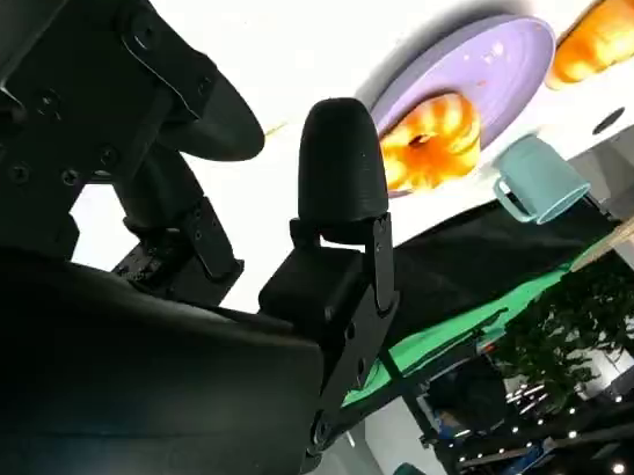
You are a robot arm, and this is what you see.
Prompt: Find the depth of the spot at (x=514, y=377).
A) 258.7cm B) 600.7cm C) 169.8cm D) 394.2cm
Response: D) 394.2cm

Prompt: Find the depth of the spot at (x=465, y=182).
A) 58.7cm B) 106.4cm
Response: A) 58.7cm

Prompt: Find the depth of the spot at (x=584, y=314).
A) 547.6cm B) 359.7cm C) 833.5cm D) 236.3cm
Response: B) 359.7cm

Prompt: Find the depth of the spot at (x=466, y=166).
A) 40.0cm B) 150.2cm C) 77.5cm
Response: A) 40.0cm

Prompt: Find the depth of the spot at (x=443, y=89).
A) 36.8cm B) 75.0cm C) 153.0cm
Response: A) 36.8cm

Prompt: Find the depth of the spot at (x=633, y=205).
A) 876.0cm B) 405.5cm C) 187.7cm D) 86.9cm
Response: C) 187.7cm

